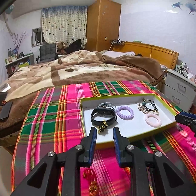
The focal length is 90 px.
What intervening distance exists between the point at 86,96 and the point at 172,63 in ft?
4.137

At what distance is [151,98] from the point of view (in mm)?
318

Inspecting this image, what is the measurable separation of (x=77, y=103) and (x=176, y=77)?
0.919 m

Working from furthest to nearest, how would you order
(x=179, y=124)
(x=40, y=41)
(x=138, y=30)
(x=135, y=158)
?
(x=40, y=41), (x=138, y=30), (x=179, y=124), (x=135, y=158)

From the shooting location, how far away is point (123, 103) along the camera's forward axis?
302 mm

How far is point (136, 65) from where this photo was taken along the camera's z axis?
92.3cm

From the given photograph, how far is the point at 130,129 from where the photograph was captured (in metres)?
0.213

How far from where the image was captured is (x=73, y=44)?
84.58 inches

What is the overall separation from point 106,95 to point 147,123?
0.183 metres

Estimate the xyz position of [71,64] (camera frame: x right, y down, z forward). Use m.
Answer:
(-0.311, -0.394, 1.013)

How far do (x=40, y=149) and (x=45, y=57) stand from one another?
241.0 centimetres

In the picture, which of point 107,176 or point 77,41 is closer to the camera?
point 107,176

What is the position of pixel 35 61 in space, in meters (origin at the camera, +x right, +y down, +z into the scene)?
(-1.660, -0.989, 1.909)

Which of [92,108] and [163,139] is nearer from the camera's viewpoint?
[163,139]

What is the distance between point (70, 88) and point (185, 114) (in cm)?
40.9

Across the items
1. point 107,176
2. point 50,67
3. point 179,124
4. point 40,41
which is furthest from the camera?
point 40,41

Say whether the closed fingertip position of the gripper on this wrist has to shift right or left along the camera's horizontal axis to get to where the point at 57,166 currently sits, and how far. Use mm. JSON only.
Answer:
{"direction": "left", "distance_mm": 44}

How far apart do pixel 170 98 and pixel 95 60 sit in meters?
1.050

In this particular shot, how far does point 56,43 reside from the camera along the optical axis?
76.88 inches

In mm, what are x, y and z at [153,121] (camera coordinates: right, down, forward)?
(164, 66, 232)

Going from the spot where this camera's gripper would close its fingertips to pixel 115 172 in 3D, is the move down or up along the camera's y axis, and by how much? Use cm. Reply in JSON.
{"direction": "down", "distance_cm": 8.8}

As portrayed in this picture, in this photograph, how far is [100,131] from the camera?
0.203 m

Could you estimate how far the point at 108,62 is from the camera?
3.731 ft

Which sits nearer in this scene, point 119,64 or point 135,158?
point 135,158

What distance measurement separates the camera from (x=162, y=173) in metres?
0.034

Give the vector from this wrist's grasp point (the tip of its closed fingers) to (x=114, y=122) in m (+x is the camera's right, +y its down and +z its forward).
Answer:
(0.033, 0.018, 0.107)

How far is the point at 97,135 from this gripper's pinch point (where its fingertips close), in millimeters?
83
